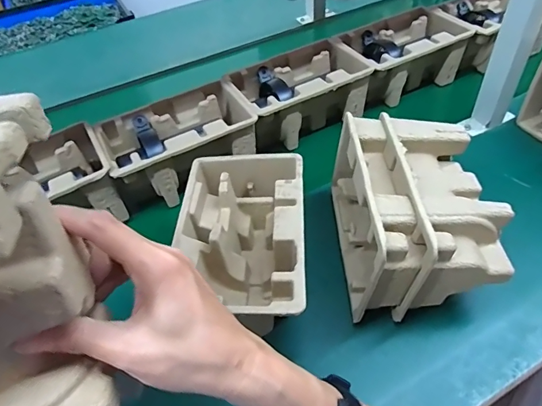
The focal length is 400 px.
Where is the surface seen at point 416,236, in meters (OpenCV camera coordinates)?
(0.147, 0.034, 0.409)

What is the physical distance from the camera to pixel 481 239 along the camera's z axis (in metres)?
0.436

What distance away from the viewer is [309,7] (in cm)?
100.6

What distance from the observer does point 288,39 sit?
1.027 metres

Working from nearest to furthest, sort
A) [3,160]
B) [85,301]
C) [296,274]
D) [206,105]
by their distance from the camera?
[3,160], [85,301], [296,274], [206,105]

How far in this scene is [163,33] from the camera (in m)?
1.095

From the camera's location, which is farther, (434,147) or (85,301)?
(434,147)

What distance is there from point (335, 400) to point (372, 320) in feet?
0.730

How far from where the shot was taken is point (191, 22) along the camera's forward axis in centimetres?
109.9

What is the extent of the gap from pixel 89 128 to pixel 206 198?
0.237 meters

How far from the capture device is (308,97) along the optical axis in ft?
2.089

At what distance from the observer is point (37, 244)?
0.656 ft

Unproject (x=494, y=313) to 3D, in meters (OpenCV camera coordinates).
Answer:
(0.260, 0.129, 0.474)

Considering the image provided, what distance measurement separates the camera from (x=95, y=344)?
219 millimetres

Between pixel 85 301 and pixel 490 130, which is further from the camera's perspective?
pixel 490 130

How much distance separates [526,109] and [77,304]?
0.726 m

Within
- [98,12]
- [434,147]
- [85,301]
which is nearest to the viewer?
[85,301]

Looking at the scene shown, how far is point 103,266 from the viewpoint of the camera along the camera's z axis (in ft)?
0.829

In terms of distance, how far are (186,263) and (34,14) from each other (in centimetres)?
180.0

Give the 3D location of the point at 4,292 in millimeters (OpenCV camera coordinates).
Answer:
(-125, 42, 191)

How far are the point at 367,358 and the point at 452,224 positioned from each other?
17.7 cm

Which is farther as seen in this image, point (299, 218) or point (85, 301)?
point (299, 218)

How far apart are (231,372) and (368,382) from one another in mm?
268
